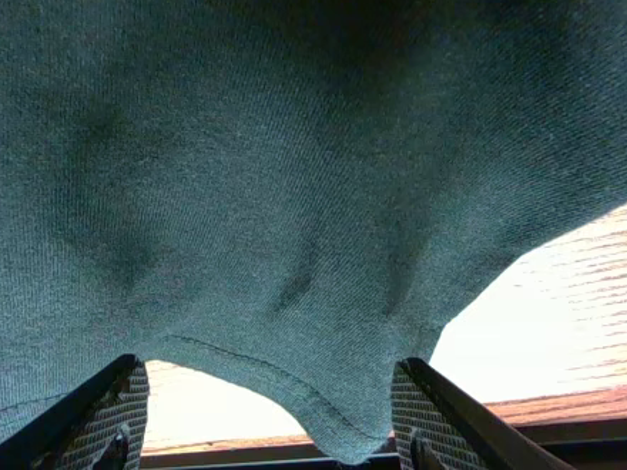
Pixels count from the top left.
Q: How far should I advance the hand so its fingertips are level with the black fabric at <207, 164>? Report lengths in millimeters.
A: 19 millimeters
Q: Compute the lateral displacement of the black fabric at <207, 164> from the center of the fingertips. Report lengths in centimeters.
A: 1.2 centimeters left
